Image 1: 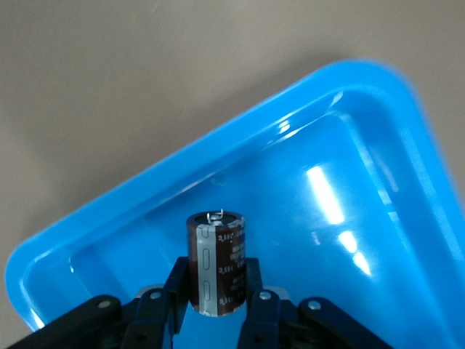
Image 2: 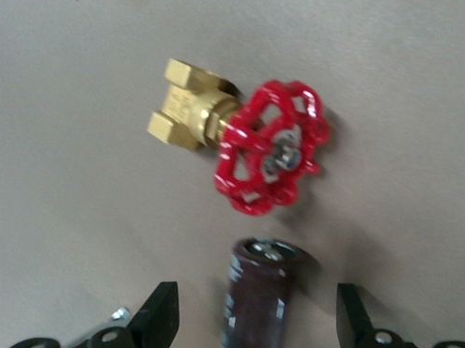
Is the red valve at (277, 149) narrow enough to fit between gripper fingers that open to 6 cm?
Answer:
yes
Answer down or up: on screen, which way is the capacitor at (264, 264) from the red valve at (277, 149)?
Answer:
down
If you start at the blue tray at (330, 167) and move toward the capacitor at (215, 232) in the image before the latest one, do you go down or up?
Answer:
down
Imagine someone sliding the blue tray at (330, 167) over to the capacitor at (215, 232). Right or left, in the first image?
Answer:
left
